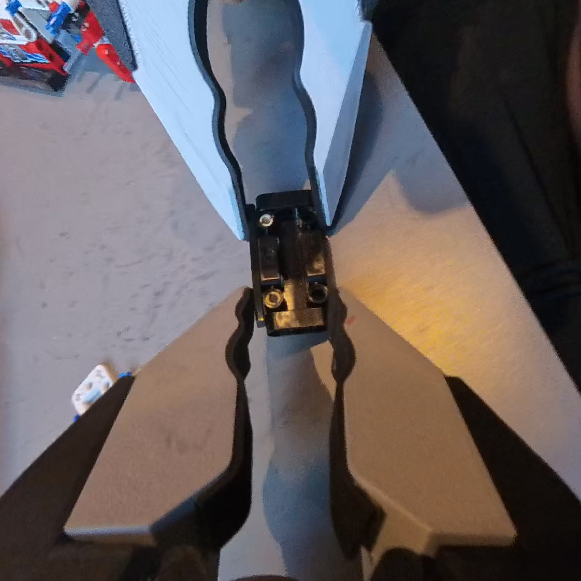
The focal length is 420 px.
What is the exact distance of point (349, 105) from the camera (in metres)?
0.144

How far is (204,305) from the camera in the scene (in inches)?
7.20

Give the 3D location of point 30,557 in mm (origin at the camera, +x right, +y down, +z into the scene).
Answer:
(-38, 39, 57)

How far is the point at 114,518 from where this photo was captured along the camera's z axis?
2.44 inches

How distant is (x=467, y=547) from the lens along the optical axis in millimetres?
58

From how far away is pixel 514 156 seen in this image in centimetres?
23.7

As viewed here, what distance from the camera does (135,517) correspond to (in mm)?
62

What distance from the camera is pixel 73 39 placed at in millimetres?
290

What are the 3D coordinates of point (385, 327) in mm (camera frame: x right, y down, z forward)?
(25, 11, 110)

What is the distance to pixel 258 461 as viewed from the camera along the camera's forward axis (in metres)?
0.147

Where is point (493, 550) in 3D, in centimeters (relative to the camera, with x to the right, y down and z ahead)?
(3.0, 3.9, 5.8)

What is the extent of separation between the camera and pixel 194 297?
0.186 m
